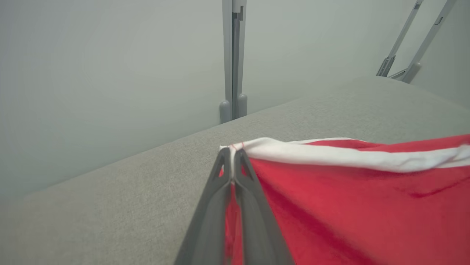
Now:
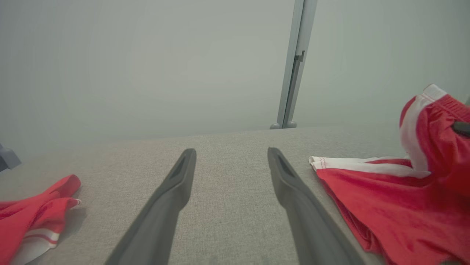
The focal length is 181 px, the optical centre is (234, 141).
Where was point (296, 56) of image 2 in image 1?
[234, 13]
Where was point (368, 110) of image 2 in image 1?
[313, 67]
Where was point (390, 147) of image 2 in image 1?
[361, 126]
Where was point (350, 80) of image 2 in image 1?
[296, 36]
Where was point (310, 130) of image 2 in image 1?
[273, 118]
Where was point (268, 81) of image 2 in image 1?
[206, 50]
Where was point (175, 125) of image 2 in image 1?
[92, 134]
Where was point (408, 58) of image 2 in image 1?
[349, 5]
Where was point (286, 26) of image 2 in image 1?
out of view
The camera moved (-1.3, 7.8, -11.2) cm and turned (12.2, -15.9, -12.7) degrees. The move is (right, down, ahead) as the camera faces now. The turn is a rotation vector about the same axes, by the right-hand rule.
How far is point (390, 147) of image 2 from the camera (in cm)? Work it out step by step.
Same point in image 1: (361, 126)
Lens distortion: small
Corrected for the turn = (361, 126) rotated by (-12.2, 15.9, 12.7) degrees = (458, 211)
Disparity in x = 458 - 390 = 68 px
Pixels from centre = 458 - 234 = 224 px
Depth = (focal length * move right - pixels from centre * move ahead) / disparity = (181 * (-1.3) - 224 * (-11.2)) / 68 = (-235.3 - (-2508.8)) / 68 = 2273.5 / 68 = 33.4 cm
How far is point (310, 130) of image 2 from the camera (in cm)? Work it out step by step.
Same point in image 1: (273, 118)
Lens distortion: small
Corrected for the turn = (273, 118) rotated by (-12.2, 15.9, 12.7) degrees = (331, 172)
Disparity in y = 172 - 130 = 42 px
Pixels from centre = 172 - 141 = 31 px
Depth = (focal length * move down - pixels from centre * move ahead) / disparity = (181 * 7.8 - 31 * (-11.2)) / 42 = (1411.8 - (-347.2)) / 42 = 1759 / 42 = 41.9 cm
